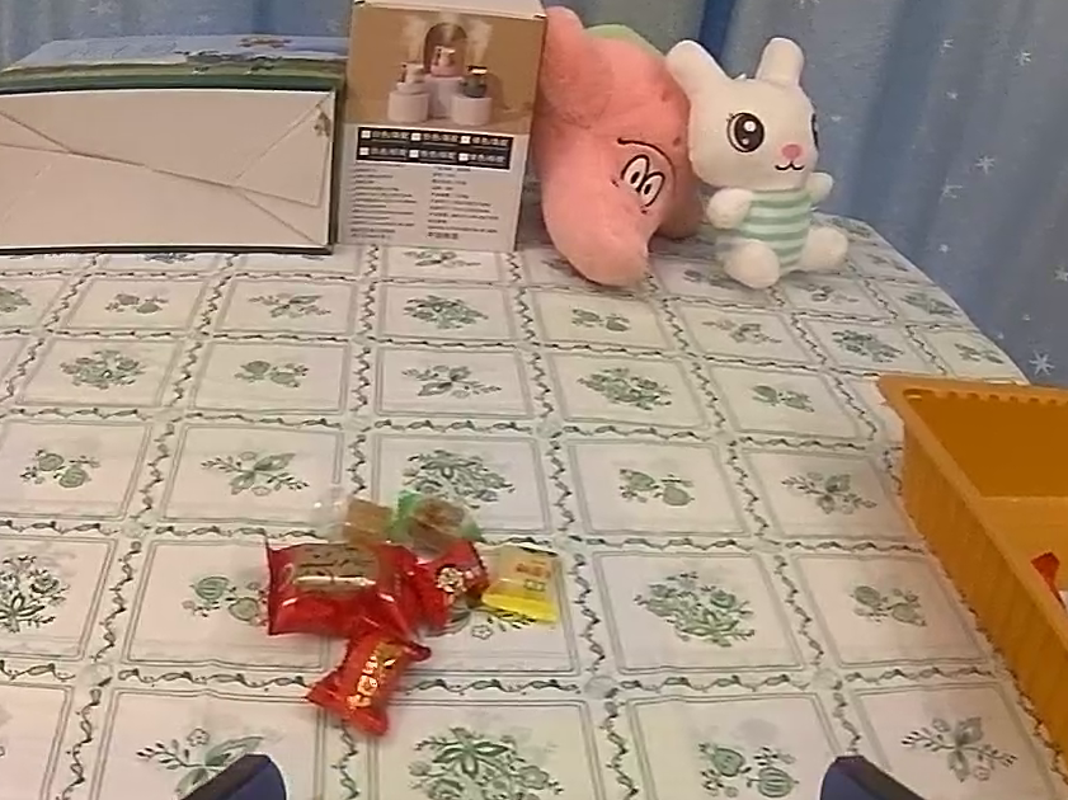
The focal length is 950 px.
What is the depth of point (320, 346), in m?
0.547
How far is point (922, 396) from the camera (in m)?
0.491
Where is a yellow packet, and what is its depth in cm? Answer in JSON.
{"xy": [518, 575], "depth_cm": 40.7}
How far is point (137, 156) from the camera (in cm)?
57.6
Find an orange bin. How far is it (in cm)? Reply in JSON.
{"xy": [1012, 473], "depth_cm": 52.8}
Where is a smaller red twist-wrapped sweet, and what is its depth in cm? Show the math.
Pixel: (357, 690)
Endpoints: (342, 719), (389, 637)
Span in pixels = √((389 − 342)² + (719 − 637)²) = 95 px
True span ≈ 3.6 cm
Depth = focal length × true span ÷ span in pixels = 950 × 3.6 ÷ 95 = 36.0 cm
